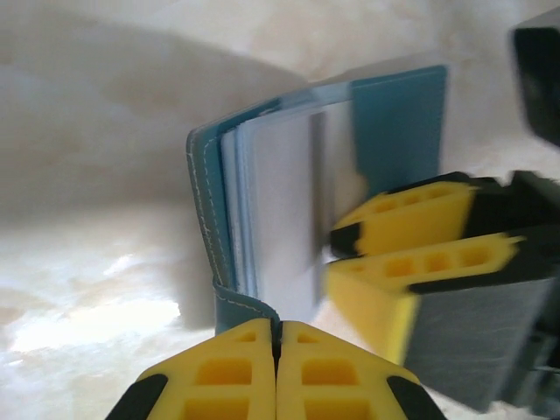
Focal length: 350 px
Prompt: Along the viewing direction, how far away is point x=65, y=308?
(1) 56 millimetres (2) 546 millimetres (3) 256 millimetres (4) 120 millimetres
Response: (4) 120 millimetres

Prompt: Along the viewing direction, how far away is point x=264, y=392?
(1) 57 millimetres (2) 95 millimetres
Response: (1) 57 millimetres

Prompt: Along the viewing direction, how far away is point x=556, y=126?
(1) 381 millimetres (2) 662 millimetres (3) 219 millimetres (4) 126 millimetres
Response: (4) 126 millimetres

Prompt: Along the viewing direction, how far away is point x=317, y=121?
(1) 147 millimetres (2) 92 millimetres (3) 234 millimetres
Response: (1) 147 millimetres

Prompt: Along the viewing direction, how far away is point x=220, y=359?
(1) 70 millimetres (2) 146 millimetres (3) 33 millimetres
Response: (1) 70 millimetres

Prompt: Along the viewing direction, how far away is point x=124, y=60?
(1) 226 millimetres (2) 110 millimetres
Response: (2) 110 millimetres

